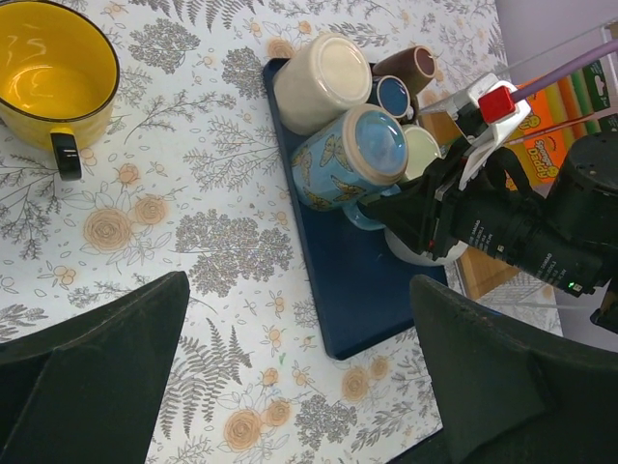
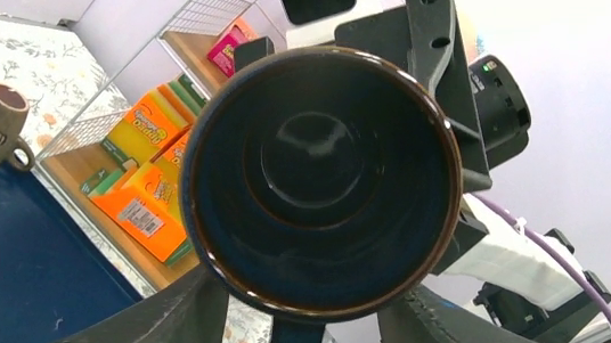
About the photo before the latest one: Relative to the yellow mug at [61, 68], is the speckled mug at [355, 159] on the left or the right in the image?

right

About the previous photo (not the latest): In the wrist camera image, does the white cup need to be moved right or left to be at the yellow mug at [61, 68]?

left

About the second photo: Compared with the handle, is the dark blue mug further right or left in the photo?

right

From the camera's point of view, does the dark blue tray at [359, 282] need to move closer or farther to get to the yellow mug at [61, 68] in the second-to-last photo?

closer

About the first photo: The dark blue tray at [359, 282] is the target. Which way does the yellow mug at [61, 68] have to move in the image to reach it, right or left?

right

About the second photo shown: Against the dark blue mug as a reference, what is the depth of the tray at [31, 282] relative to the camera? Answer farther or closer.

farther

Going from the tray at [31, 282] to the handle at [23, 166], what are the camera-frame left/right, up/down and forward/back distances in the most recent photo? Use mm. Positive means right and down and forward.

-46, -127, 58

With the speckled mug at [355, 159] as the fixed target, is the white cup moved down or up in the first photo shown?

down

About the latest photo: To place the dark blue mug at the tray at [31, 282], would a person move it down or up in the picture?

down

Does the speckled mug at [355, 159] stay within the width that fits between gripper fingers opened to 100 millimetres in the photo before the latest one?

yes

